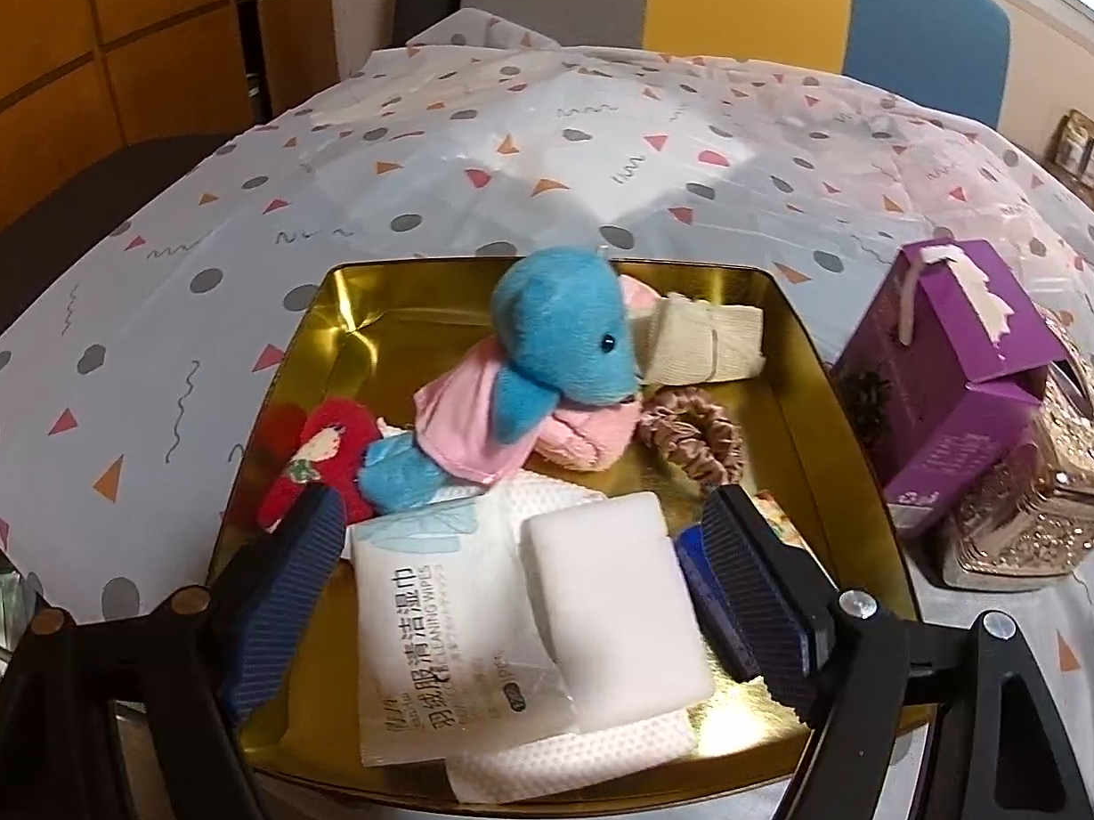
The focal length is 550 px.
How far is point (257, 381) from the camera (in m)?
0.321
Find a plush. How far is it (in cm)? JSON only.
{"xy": [563, 345], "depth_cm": 21.7}
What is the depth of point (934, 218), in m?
0.520
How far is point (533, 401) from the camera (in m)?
0.224
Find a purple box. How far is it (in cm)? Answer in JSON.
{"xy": [938, 410], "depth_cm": 18.2}
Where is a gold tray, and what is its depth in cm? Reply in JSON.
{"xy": [380, 329], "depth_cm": 35.1}
